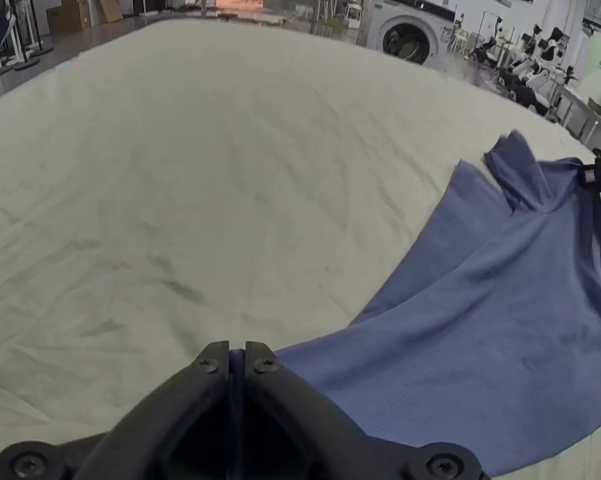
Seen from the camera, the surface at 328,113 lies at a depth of 39.1 centimeters.
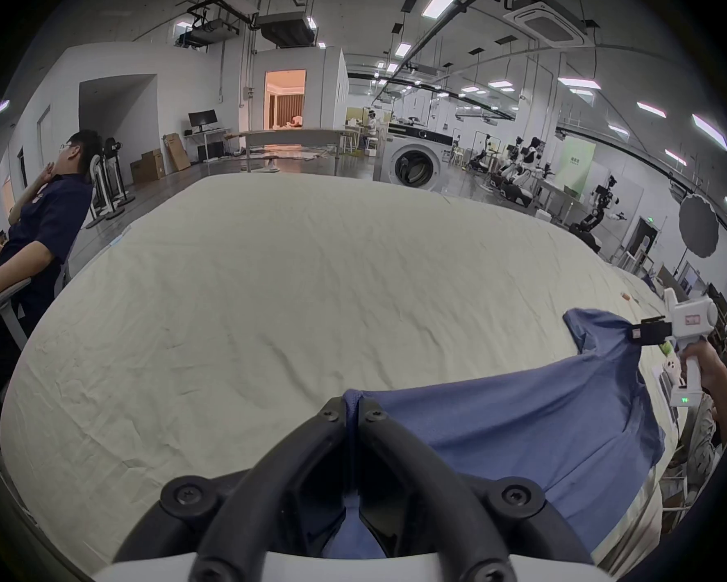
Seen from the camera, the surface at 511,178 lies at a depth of 399.4 centimeters.
